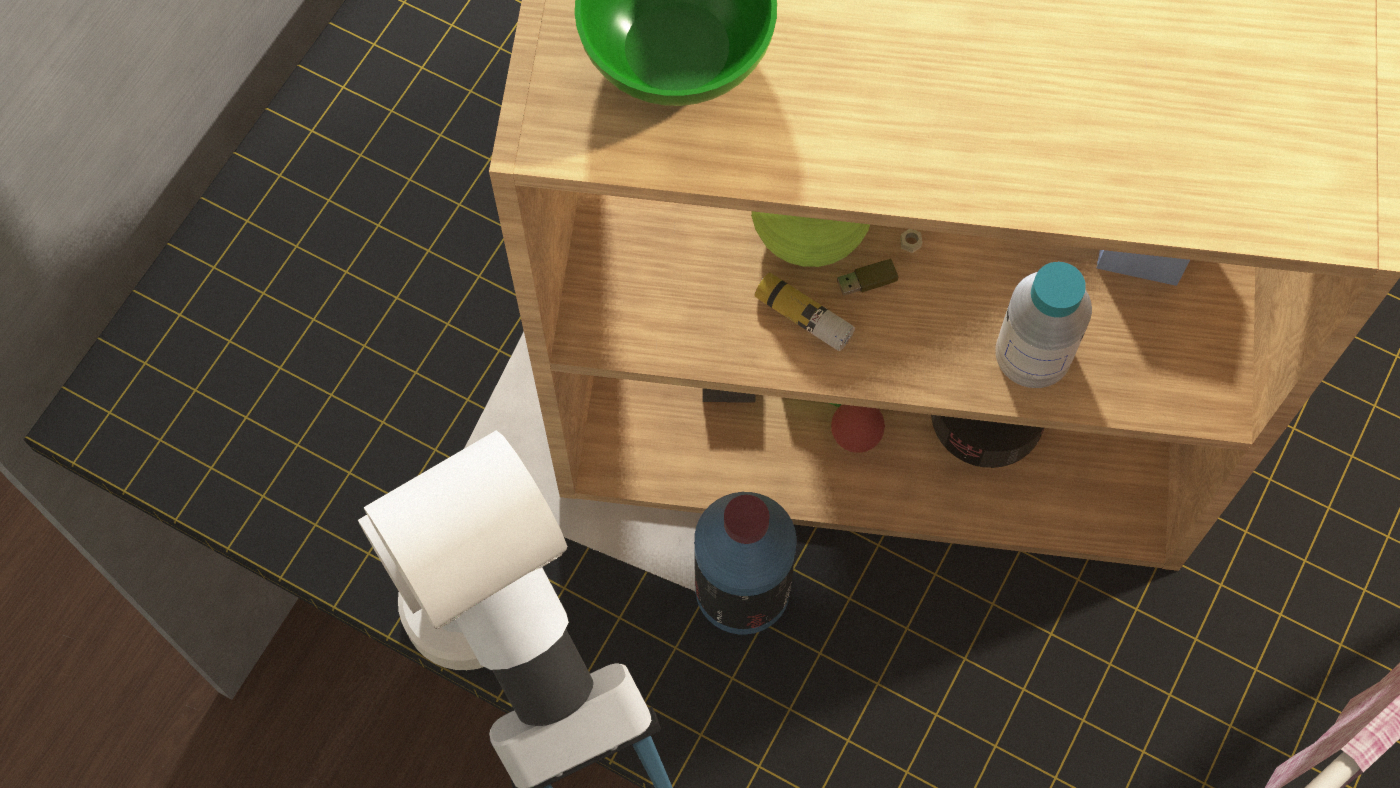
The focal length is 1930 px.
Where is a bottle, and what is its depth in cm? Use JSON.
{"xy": [744, 562], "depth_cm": 129.0}
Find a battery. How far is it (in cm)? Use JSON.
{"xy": [804, 311], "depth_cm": 120.6}
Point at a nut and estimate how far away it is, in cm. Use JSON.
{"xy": [913, 235], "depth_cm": 124.2}
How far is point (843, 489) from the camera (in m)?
1.44
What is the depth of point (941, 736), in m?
1.38
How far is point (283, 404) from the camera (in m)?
1.48
